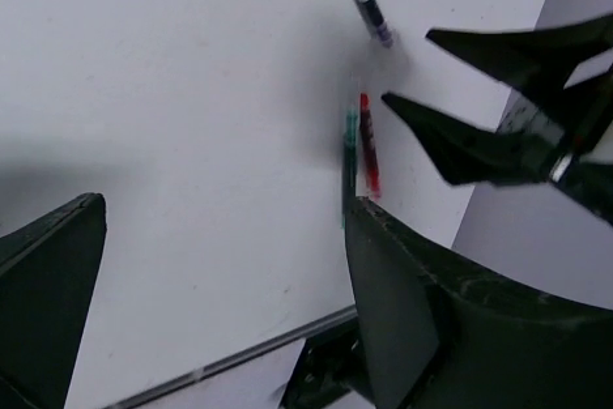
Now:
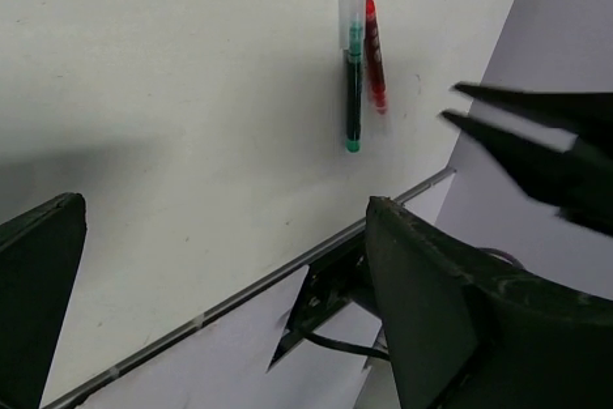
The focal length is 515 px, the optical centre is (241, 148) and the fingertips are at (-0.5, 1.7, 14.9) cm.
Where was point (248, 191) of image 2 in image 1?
[252, 252]
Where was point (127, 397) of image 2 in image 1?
out of view
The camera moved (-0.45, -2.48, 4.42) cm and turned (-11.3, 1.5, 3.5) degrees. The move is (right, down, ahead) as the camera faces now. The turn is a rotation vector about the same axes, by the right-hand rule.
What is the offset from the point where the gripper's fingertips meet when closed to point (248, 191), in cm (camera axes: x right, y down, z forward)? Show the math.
Same point in image 1: (252, 252)
Lens distortion: small
Without the rotation = (252, 252) rotated by (11.3, -1.5, -3.5) degrees = (242, 149)
Shift in y = 149 − 191 = -42 px
Pixels from centre = 149 − 148 = 1 px
Depth = (focal length × move down − pixels from centre × move ahead) ÷ shift = (515 × (-2.48) − 1 × 4.42) ÷ (-42) = (-1277.2 − 4.42) ÷ (-42) = -1281.62 ÷ (-42) = 30.5 cm
Right of the camera = (x − centre x) × depth ÷ focal length = (248 − 241) × 30.5 ÷ 515 = 0.4 cm
Down from the camera = (y − centre y) × depth ÷ focal length = (191 − 148) × 30.5 ÷ 515 = 2.5 cm
Offset = (right, down, depth) − fingertips = (0.4, 2.5, 30.5) − (-0.5, 1.7, 14.9) = (0.9, 0.8, 15.6) cm
Between the fingers? no
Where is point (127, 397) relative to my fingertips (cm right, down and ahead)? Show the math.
Same point in image 1: out of view, so can't triangulate
Depth ≈ 28.8 cm
Right of the camera ≈ -6.4 cm
Down from the camera ≈ 14.1 cm
Offset = (right, down, depth) − fingertips = (-6.4, 14.1, 28.8) − (-0.5, 1.7, 14.9) = (-5.9, 12.4, 13.9) cm
Between the fingers? no
